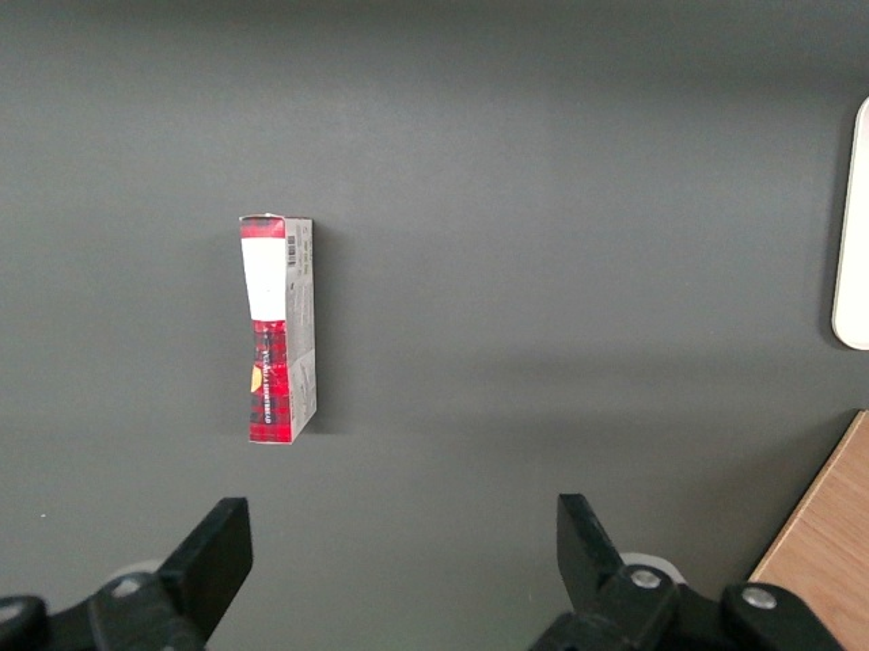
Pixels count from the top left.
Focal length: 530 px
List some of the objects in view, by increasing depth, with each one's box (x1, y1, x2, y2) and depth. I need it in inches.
red and white box: [240, 213, 316, 443]; 17.1 in
brown wooden board: [751, 411, 869, 651]; 20.6 in

